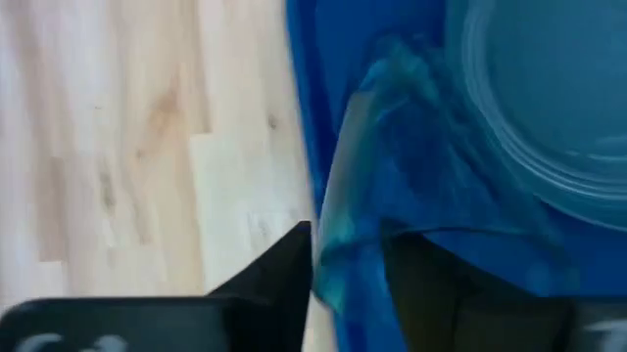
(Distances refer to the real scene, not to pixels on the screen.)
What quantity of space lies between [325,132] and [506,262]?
0.164m

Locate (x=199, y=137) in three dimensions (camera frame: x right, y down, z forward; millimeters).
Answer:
(-97, -35, 263)

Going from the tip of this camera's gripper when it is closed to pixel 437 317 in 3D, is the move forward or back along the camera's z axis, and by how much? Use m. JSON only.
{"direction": "back", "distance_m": 0.043}

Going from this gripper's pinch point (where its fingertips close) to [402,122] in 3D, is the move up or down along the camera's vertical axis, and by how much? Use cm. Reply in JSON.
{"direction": "up", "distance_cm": 6.2}

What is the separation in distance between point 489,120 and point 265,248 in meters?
0.193

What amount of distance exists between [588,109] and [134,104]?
35.2 cm

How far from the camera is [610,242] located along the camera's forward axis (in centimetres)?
22.4

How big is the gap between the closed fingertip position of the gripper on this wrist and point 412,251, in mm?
34

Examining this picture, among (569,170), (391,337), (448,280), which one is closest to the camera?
(448,280)

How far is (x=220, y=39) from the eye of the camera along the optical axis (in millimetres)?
261

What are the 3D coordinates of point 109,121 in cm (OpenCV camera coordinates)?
(-18.0, -5.0, 27.3)

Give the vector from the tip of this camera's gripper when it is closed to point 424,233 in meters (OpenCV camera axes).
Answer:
(0.072, 0.022, 0.131)

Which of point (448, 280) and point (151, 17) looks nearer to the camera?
point (448, 280)

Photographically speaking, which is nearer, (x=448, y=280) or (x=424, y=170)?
(x=448, y=280)

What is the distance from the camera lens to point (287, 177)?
0.255 m

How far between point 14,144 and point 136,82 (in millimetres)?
130

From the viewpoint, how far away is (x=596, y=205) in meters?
0.204

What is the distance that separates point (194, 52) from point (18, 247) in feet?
0.781

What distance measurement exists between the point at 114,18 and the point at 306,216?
239 mm

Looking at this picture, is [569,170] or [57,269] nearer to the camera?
[569,170]

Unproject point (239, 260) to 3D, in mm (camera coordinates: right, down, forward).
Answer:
(-63, 66, 260)

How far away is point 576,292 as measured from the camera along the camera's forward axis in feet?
0.741

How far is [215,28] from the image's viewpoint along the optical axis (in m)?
0.261

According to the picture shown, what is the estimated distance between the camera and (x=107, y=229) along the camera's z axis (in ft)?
0.898

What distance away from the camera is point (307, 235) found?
93 millimetres

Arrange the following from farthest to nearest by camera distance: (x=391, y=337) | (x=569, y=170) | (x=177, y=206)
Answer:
1. (x=177, y=206)
2. (x=391, y=337)
3. (x=569, y=170)

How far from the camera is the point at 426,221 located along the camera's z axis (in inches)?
9.38
